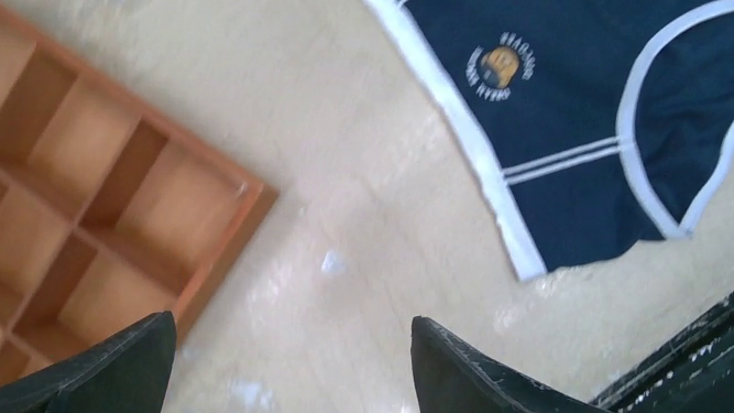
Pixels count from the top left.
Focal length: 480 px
For alignment with the underwear near <592, 78>, would you move the gripper left or right? Right
Looking at this photo, what's the depth of the underwear near <592, 78>? Spell it out. Twelve inches
